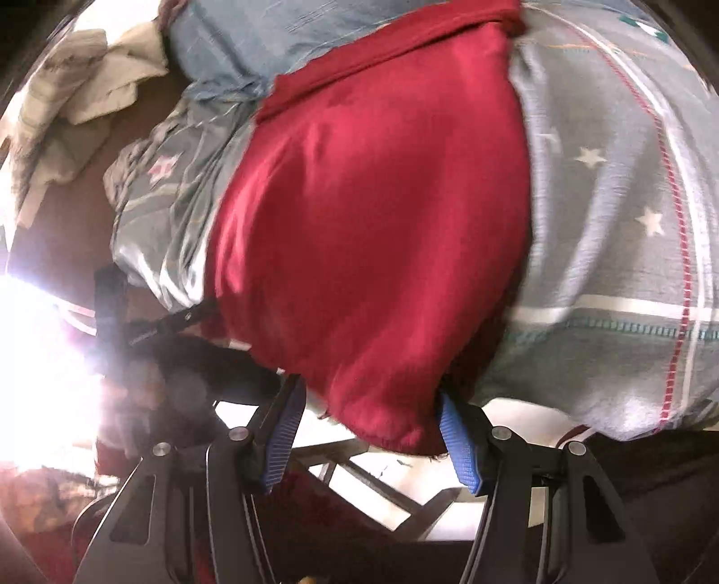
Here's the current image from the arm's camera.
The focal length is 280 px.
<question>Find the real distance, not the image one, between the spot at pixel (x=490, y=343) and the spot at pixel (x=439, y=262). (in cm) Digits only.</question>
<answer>4.6</answer>
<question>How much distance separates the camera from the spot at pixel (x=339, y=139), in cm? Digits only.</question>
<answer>18.9</answer>
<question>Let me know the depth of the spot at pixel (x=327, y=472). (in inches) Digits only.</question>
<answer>18.6</answer>
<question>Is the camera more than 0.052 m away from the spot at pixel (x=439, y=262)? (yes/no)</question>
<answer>yes</answer>
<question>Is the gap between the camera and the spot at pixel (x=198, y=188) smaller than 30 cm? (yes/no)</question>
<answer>no</answer>
